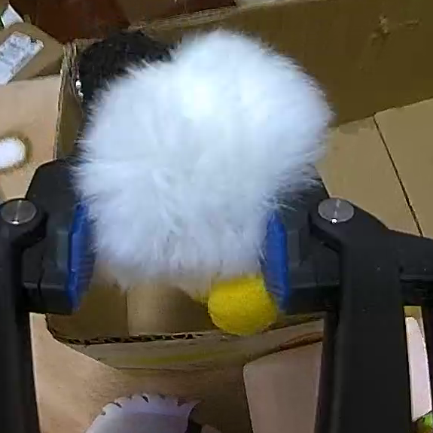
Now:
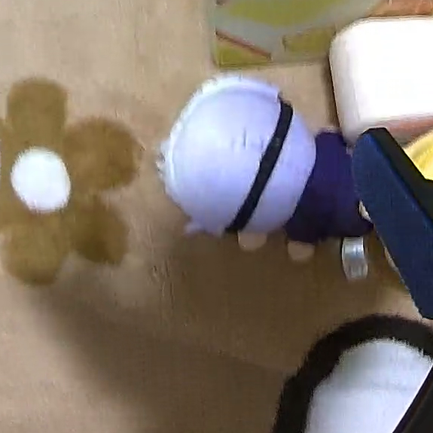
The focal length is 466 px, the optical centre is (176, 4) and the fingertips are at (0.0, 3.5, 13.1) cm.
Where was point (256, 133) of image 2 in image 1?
out of view
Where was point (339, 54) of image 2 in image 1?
[250, 379]
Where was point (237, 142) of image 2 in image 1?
out of view
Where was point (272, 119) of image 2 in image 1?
out of view
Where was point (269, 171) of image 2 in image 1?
out of view
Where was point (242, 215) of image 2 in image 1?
out of view
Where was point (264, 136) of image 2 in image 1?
out of view
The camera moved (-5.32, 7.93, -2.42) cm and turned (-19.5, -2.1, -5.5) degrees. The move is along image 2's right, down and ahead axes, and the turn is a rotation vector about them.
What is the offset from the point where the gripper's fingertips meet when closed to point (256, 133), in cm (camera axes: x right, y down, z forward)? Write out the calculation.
Same point in image 1: out of view, so can't triangulate
Estimated depth ≈ 19.0 cm
Right of the camera ≈ 3.4 cm
Down from the camera ≈ 5.5 cm
Offset = (right, down, depth) − fingertips = (3.4, 5.5, 19.0) − (0.0, 3.5, 13.1) = (3.4, 2.0, 5.9) cm
If I closed now, would that point be between the fingertips? no
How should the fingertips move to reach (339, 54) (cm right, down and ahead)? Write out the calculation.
Same point in image 1: (250, 379)
Lens distortion: too large to triangulate
Estimated depth ≈ 21.0 cm
Right of the camera ≈ 7.7 cm
Down from the camera ≈ 2.4 cm
Offset = (right, down, depth) − fingertips = (7.7, 2.4, 21.0) − (0.0, 3.5, 13.1) = (7.7, -1.1, 7.9) cm
If I closed now, would that point be between the fingertips? no
